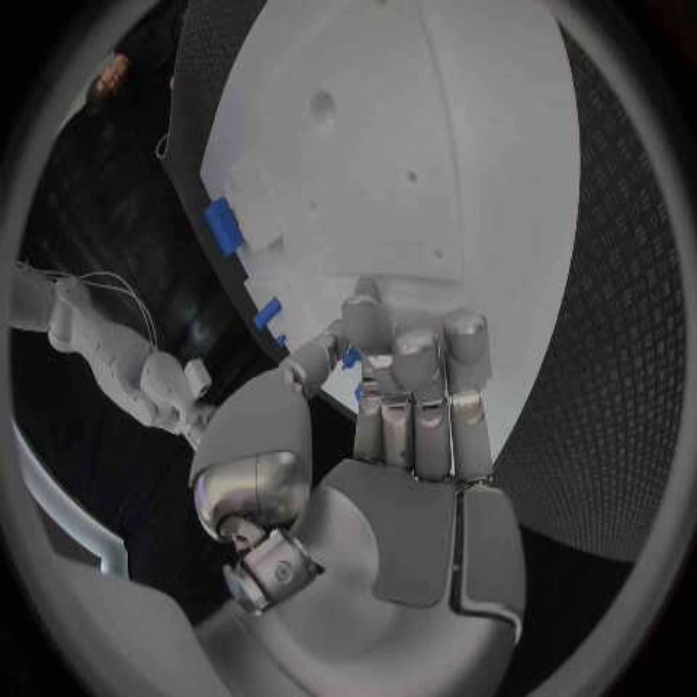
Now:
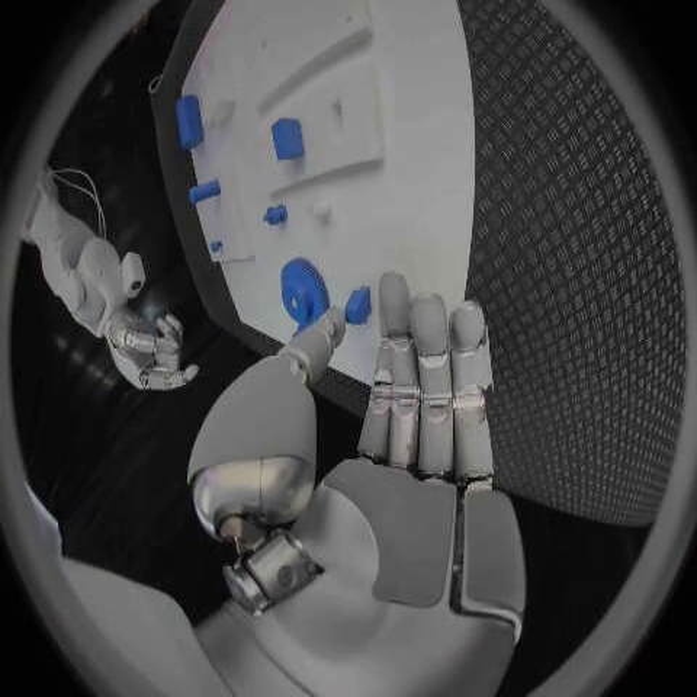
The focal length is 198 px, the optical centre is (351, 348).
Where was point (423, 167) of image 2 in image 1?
[487, 390]
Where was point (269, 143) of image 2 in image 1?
[338, 306]
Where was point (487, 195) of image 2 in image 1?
[529, 412]
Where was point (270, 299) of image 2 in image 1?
[340, 385]
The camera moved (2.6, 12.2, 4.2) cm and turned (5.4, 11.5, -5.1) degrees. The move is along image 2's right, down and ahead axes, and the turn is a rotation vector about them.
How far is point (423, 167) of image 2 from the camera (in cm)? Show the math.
In image 1: (487, 390)
Lens distortion: too large to triangulate
Depth by eye ≈ 8.8 cm
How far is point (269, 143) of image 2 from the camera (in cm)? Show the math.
In image 1: (338, 306)
Lens distortion: too large to triangulate
Depth by eye ≈ 12.3 cm
